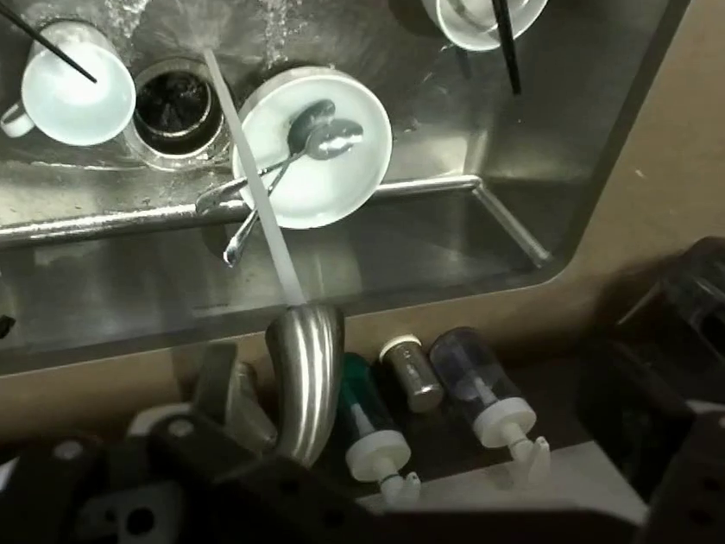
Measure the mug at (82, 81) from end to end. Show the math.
Actual size ≈ 10.1 cm
Endpoints: (60, 142), (100, 32)
Size in pixels = sqrt((100 - 60)^2 + (142 - 32)^2) = 117 px
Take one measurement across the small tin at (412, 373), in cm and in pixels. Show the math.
Actual size ≈ 8.2 cm
Endpoints: (392, 338), (434, 409)
Size in pixels = sqrt((434 - 392)^2 + (409 - 338)^2) = 82 px
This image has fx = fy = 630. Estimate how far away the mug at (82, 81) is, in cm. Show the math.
Depth = focal length * actual size / size in pixels = 630 * 10.1 / 117 = 54.4 cm
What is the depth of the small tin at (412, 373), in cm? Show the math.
Depth = focal length * actual size / size in pixels = 630 * 8.2 / 82 = 63.0 cm
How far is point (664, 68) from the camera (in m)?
0.486
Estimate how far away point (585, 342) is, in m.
0.718
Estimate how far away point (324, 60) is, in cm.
62.8
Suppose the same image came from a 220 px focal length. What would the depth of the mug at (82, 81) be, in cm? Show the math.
Depth = focal length * actual size / size in pixels = 220 * 10.1 / 117 = 19.0 cm
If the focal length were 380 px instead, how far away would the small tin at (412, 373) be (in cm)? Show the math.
Depth = focal length * actual size / size in pixels = 380 * 8.2 / 82 = 38.0 cm
